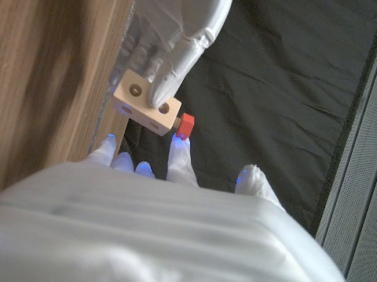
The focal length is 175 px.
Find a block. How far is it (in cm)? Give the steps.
Location: (145, 103)
Opposite edges: (117, 86), (174, 122)
Apparent span = √((174 − 117)² + (122 − 86)²) = 67 px
Actual span ≈ 5.1 cm
Depth = focal length × actual span ÷ apparent span = 175 × 5.1 ÷ 67 = 13.3 cm
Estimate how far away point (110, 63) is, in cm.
34.9
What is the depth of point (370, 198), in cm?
113.9
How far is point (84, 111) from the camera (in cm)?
30.6
